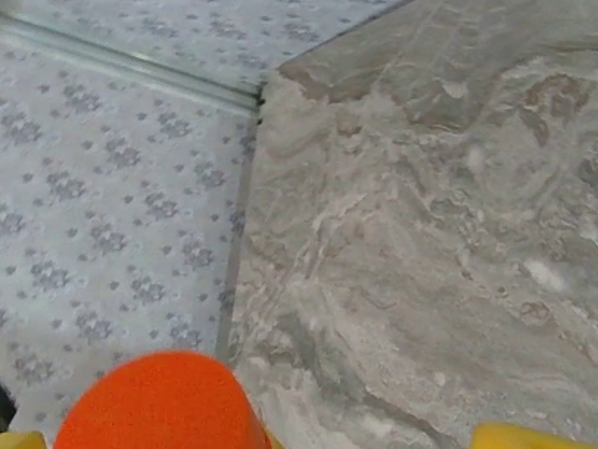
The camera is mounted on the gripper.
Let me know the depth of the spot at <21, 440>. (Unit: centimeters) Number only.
8.1

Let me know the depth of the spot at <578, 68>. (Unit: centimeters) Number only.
40.1

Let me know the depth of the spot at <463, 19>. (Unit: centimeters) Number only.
49.9

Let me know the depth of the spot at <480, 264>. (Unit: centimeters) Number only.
43.6

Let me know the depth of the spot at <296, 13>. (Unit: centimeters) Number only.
62.4

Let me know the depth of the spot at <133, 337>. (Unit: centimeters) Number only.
75.1

